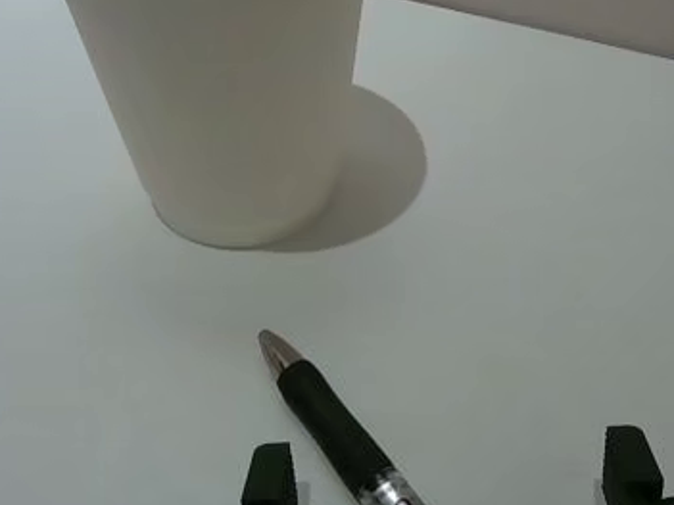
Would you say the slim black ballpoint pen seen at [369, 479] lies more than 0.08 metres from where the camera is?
yes

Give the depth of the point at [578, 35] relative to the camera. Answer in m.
0.335 metres

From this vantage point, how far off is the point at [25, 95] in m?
0.308 metres

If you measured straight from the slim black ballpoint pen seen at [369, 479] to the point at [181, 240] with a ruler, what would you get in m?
0.110 metres

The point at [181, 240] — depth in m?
0.259 metres

